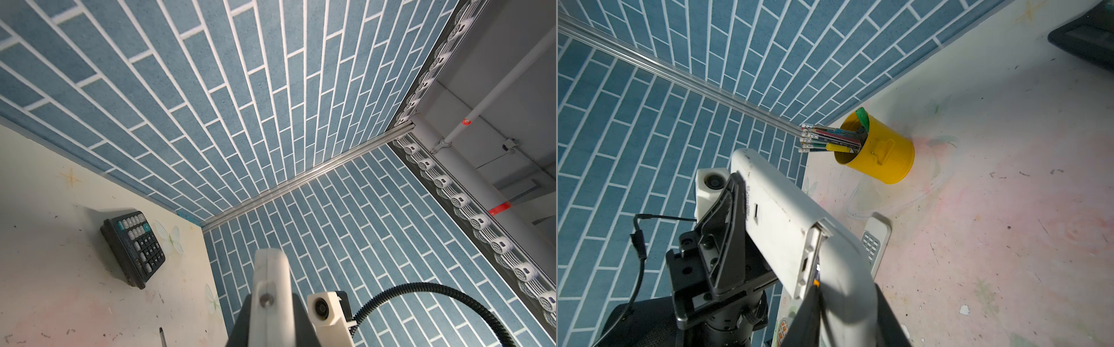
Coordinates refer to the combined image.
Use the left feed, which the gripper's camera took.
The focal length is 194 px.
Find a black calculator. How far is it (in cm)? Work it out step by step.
Location: (132, 249)
Endpoints: (118, 216), (151, 276)
Apparent size = sqrt((151 - 118)**2 + (276 - 216)**2) = 68 px
Physical size ~ 11.9 cm
Distance from the camera = focal length * physical size / apparent size = 194 * 11.9 / 68 = 33.9 cm
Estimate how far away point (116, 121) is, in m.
0.349
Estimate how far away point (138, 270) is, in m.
0.335
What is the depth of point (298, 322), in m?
0.070
